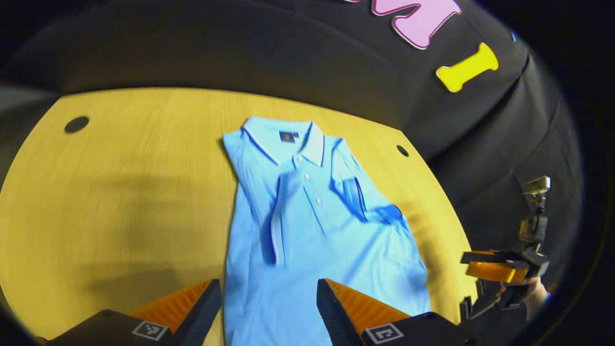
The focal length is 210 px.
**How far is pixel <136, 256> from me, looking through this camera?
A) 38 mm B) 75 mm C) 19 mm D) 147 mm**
D) 147 mm

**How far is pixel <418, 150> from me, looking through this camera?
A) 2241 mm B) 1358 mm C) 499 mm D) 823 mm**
D) 823 mm

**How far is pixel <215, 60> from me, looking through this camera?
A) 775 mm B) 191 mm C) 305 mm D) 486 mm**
C) 305 mm

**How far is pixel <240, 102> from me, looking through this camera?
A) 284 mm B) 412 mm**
B) 412 mm

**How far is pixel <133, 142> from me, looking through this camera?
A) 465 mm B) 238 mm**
B) 238 mm

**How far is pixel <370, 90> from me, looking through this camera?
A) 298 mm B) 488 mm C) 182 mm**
B) 488 mm

